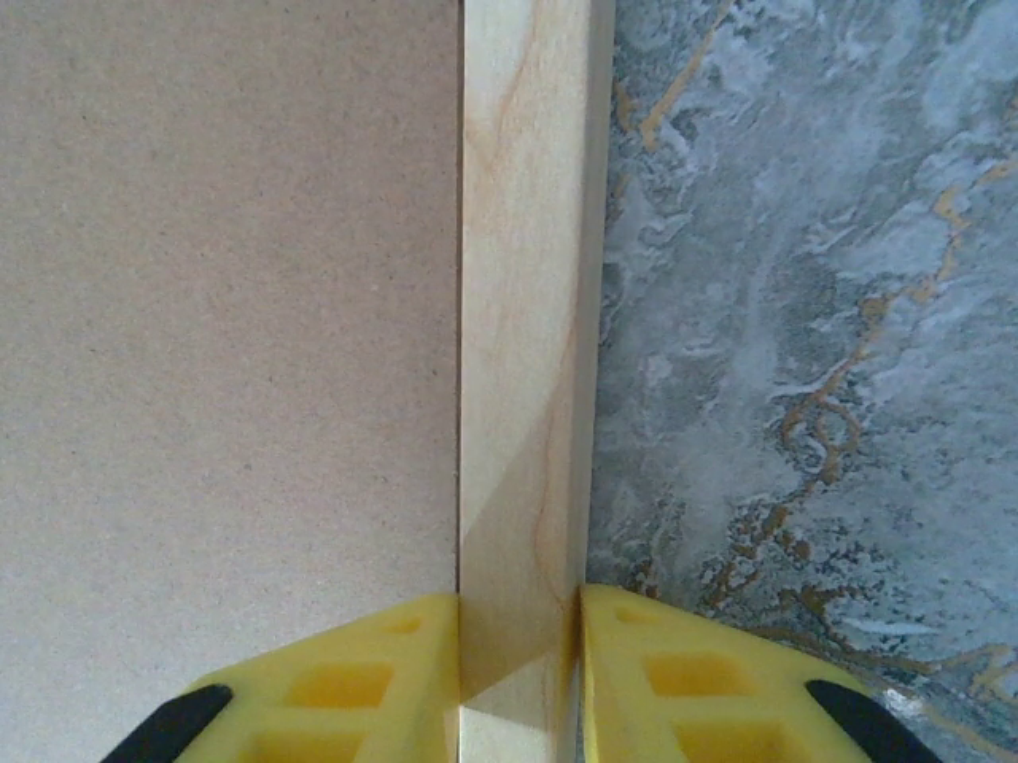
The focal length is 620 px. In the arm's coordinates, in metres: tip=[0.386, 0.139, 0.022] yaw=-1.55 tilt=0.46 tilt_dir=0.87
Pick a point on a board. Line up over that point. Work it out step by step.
Board: at (535, 56)
Going straight down, the gripper lands at: (518, 617)
Error right in the picture ≈ 0.006 m
Error up in the picture ≈ 0.077 m
Picture right, in the arm's axes = (cos(yaw), sin(yaw)) = (cos(-1.55), sin(-1.55)) = (0.021, -1.000)
Picture up, in the arm's axes = (-sin(yaw), cos(yaw)) = (1.000, 0.021)
Move = error right × picture right + error up × picture up = 0.006 × (0.021, -1.000) + 0.077 × (1.000, 0.021) = (0.077, -0.004) m
Target = tip + move = (0.386, 0.139) + (0.077, -0.004) = (0.463, 0.135) m
Length of the move = √(0.077² + (-0.004)²) = 0.077 m
Lined up already (within 0.02 m)? 0.077 ≥ 0.02, so no
